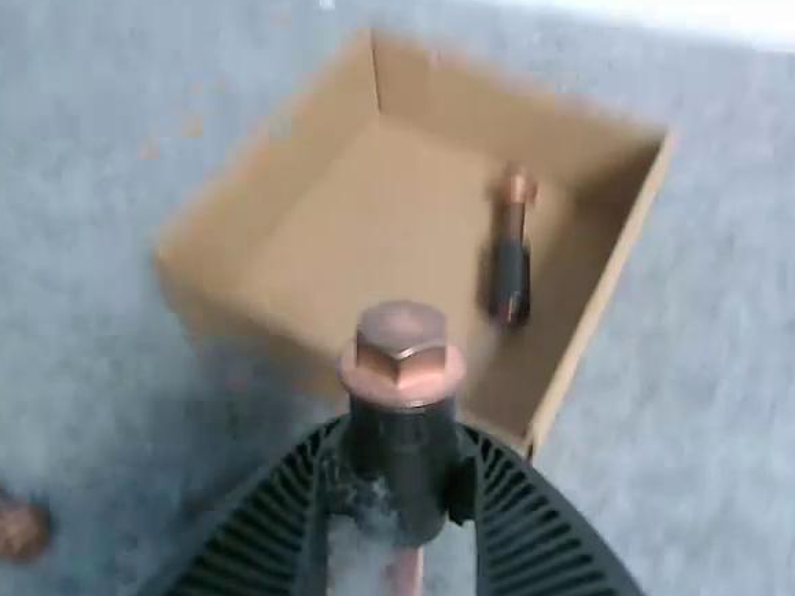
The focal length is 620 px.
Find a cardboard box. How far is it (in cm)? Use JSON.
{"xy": [357, 209], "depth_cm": 29.6}
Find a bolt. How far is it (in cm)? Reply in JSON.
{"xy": [18, 529], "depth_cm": 20.3}
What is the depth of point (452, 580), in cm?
21.2
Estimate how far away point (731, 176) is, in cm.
32.3
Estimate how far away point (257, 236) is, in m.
0.27
